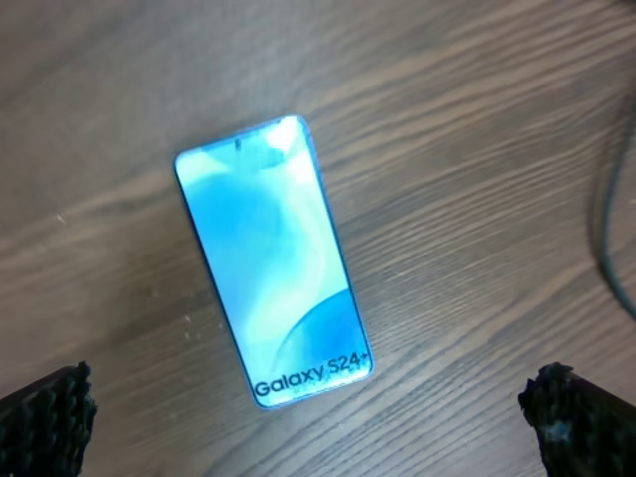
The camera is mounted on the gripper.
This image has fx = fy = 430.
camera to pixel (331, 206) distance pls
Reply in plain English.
Looks like 252 mm.
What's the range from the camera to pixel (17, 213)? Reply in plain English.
226 mm.
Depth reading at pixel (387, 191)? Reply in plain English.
Roughly 256 mm.
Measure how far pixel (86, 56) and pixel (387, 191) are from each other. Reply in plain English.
Around 180 mm, point to point.
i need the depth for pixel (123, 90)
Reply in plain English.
The camera is 225 mm from pixel (123, 90).
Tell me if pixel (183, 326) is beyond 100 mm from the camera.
yes
